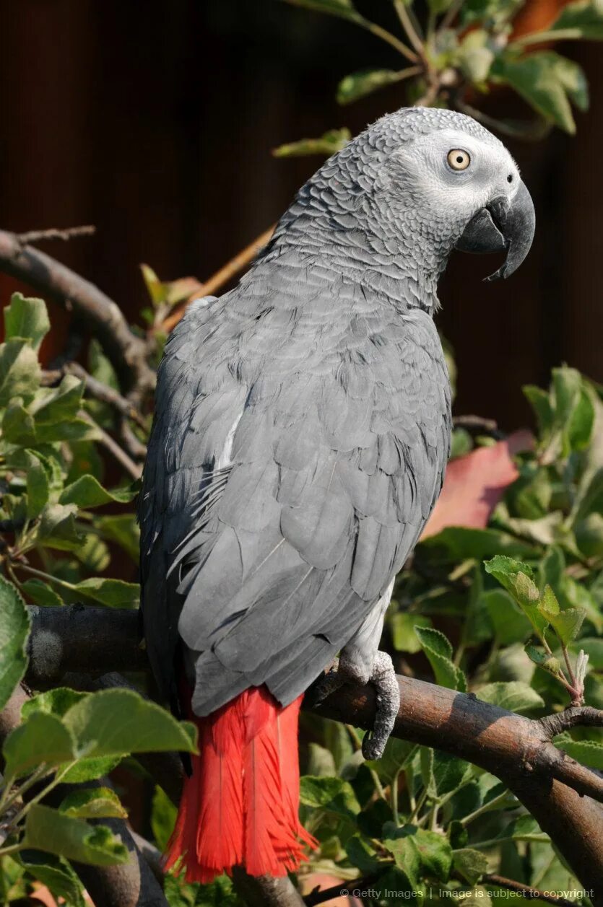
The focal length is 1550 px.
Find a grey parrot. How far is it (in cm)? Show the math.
Location: (307, 462)
Endpoints: (188, 875), (417, 108)
Span in pixels = sqrt((417 - 188)**2 + (875 - 108)**2) = 800 px
Actual span ~ 31.5 cm
Distance = focal length * actual span / span in pixels = 1550 * 31.5 / 800 = 61.0 cm
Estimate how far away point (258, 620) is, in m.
0.56
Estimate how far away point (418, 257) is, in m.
0.73
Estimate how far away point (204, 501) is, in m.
0.58
